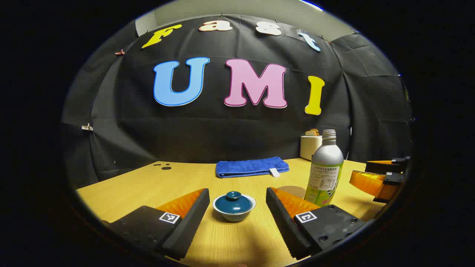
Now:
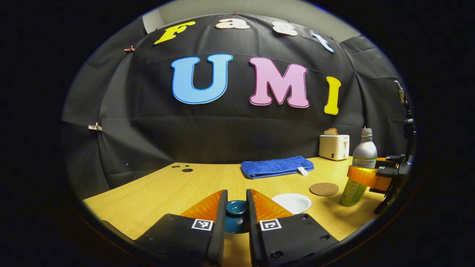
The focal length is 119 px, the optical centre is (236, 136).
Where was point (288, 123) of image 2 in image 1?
[264, 124]
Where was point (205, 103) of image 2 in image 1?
[181, 105]
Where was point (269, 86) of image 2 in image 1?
[244, 88]
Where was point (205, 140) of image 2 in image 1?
[183, 140]
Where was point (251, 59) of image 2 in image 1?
[228, 61]
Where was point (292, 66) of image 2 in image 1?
[270, 66]
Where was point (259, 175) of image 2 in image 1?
[228, 175]
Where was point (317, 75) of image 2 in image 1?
[298, 75]
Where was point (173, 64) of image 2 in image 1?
[155, 68]
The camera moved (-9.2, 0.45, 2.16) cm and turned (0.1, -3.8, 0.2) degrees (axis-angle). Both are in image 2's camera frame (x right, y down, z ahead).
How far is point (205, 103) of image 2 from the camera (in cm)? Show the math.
Same point in image 1: (181, 105)
Lens distortion: too large to triangulate
Depth ≈ 55.9 cm
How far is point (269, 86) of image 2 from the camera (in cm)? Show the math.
Same point in image 1: (244, 88)
Lens distortion: too large to triangulate
Depth ≈ 56.3 cm
